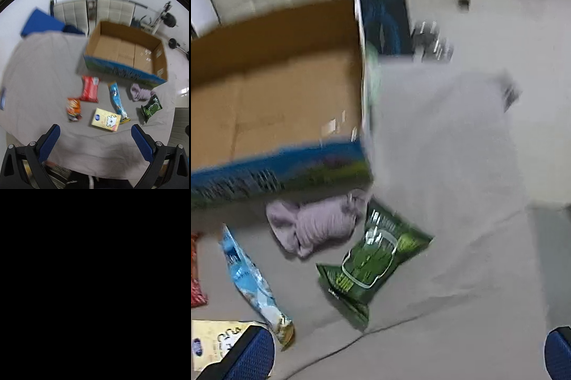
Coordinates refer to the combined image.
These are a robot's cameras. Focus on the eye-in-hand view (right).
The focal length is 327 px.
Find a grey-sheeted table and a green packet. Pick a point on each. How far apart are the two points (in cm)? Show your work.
Grey-sheeted table: pixel (438, 300), depth ≈ 35.0 cm
Green packet: pixel (375, 257), depth ≈ 35.2 cm
Gap across the image ≈ 8.3 cm
Depth gap = 35.2 − 35.0 = 0.2 cm
Total distance = √(gap across the image² + depth gap²) = √(8.3² + 0.2²) = 8.3 cm
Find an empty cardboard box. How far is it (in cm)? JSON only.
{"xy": [253, 108], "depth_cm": 41.2}
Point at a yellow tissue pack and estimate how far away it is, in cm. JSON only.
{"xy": [217, 344], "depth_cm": 33.3}
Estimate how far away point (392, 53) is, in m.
1.188
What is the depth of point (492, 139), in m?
0.401
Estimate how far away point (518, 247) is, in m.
0.364
